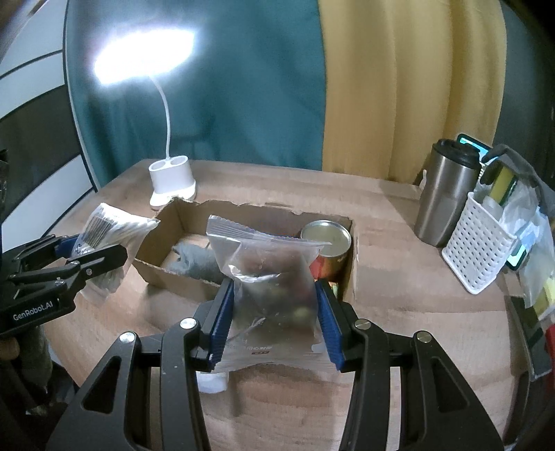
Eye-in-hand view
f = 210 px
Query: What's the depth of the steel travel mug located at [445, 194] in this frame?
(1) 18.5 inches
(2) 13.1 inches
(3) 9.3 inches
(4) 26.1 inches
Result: 3
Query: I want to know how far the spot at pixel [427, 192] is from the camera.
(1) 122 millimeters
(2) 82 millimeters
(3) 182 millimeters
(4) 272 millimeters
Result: 4
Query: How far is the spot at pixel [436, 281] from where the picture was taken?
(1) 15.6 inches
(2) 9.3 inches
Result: 2
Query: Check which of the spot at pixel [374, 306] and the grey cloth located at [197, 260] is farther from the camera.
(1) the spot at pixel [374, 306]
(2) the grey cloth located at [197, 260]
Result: 1
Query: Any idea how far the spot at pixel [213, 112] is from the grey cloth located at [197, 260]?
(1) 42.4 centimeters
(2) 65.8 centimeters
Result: 1
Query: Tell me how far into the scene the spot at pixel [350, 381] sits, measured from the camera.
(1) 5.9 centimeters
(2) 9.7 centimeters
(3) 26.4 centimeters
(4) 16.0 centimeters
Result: 4
